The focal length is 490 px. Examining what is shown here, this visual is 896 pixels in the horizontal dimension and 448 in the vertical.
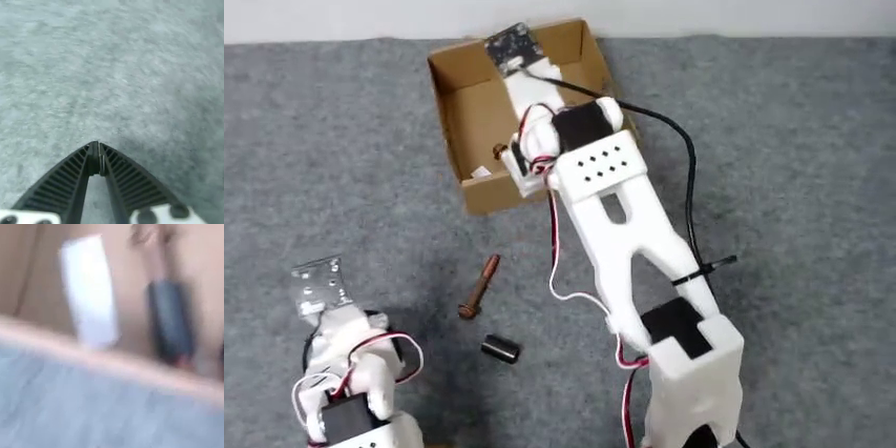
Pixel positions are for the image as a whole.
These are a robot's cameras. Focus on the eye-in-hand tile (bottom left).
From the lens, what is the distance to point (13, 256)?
0.215 m

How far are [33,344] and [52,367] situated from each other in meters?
0.065

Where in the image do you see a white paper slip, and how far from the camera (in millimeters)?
(88, 289), 236 millimeters

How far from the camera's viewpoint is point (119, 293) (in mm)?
235

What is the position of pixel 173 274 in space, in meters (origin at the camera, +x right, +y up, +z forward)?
(0.028, 0.029, 0.234)

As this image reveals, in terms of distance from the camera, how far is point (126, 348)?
23.2 cm

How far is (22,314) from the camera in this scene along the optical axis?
0.235 m

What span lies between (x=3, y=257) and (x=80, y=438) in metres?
0.086

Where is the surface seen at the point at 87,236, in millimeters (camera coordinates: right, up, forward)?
(-11, 46, 239)

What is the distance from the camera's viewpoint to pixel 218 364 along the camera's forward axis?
0.230m

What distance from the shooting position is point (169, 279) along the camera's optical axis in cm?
22.8

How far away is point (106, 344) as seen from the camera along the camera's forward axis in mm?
232

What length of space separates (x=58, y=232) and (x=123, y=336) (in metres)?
0.056

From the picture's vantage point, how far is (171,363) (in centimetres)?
22.1
